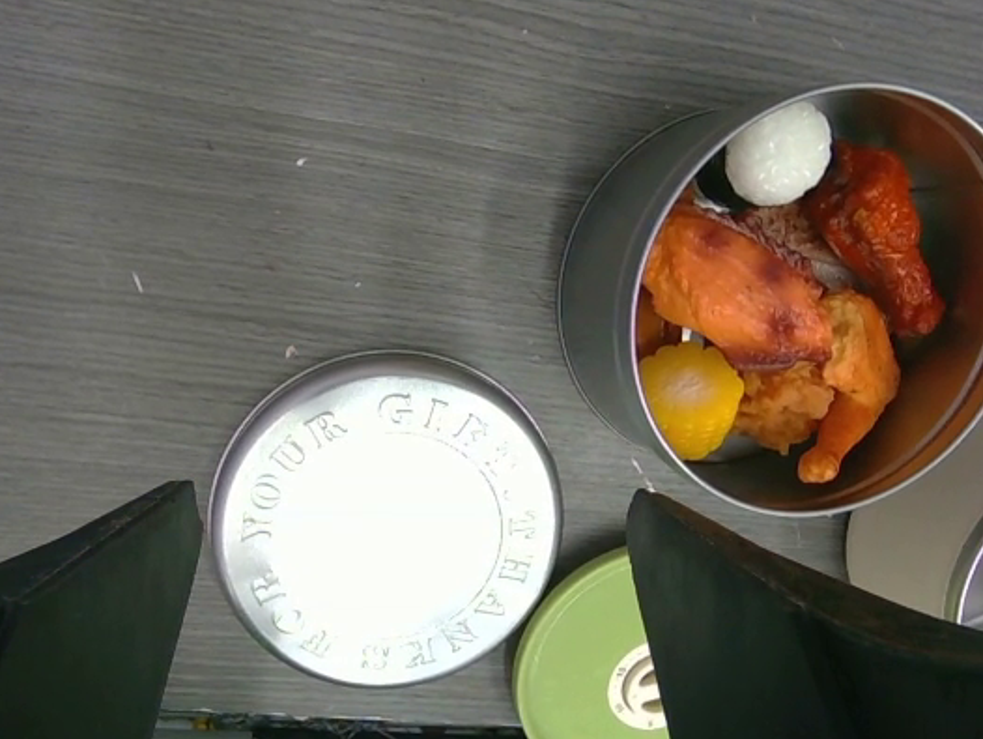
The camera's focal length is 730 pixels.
the steel lid at (382, 526)_width:
12.9 centimeters
lens-to-green lid at (585, 693) distance:
30.5 centimeters
point-to-point distance the steel lid at (382, 526)–the green lid at (585, 693):
11.8 centimeters
